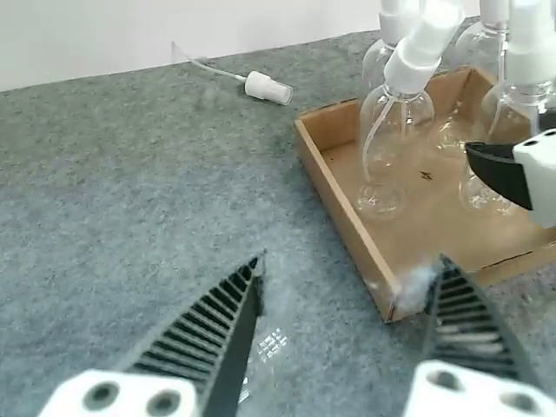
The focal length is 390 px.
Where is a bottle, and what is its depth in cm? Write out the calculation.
Pixel: (396, 113)
Edges: (367, 95), (433, 117)
Apparent size = sqrt((433 - 367)^2 + (117 - 95)^2) = 70 px
True size: about 3.9 cm
Depth = focal length * true size / apparent size = 390 * 3.9 / 70 = 21.7 cm
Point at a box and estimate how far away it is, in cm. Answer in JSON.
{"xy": [499, 248], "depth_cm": 25.8}
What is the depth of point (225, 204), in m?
0.302
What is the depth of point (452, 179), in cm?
29.5
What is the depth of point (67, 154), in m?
0.353
